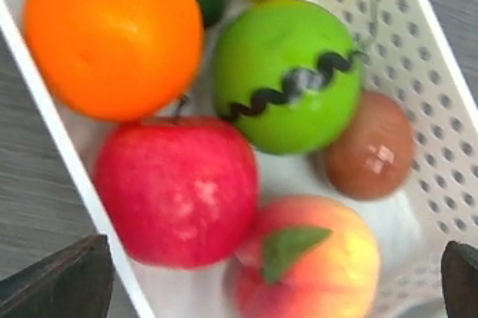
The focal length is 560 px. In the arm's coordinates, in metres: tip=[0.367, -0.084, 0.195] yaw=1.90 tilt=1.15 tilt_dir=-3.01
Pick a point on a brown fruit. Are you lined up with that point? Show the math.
Brown fruit: at (367, 161)
Spot straight below the gripper: (148, 281)
Offset right in the image ≈ 0.110 m
Offset up in the image ≈ 0.069 m
Image right, in the arm's axes = (cos(yaw), sin(yaw)) = (cos(1.90), sin(1.90)) = (-0.323, 0.946)
Image up, in the arm's axes = (-sin(yaw), cos(yaw)) = (-0.946, -0.323)
Move = offset right × image right + offset up × image up = 0.110 × (-0.323, 0.946) + 0.069 × (-0.946, -0.323) = (-0.101, 0.082) m
Target = tip + move = (0.367, -0.084) + (-0.101, 0.082) = (0.266, -0.002) m
Distance to move = √((-0.101)² + 0.082²) = 0.130 m
Lined up (within 0.02 m)? 0.130 ≥ 0.02, so no
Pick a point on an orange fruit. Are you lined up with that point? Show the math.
Orange fruit: at (114, 33)
Spot straight below the gripper: (148, 281)
Offset right in the image ≈ -0.038 m
Offset up in the image ≈ 0.095 m
Image right, in the arm's axes = (cos(yaw), sin(yaw)) = (cos(1.90), sin(1.90)) = (-0.323, 0.946)
Image up, in the arm's axes = (-sin(yaw), cos(yaw)) = (-0.946, -0.323)
Move = offset right × image right + offset up × image up = -0.038 × (-0.323, 0.946) + 0.095 × (-0.946, -0.323) = (-0.078, -0.067) m
Target = tip + move = (0.367, -0.084) + (-0.078, -0.067) = (0.289, -0.151) m
Distance to move = √((-0.078)² + (-0.067)²) = 0.103 m
Lined up (within 0.02 m)? 0.103 ≥ 0.02, so no
